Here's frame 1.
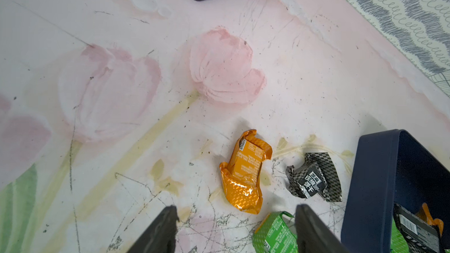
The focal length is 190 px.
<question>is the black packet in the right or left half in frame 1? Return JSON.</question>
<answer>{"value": "right"}</answer>
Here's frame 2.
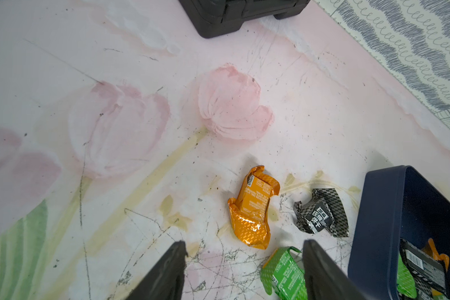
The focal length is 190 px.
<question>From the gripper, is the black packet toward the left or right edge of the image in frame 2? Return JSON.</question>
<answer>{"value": "right"}</answer>
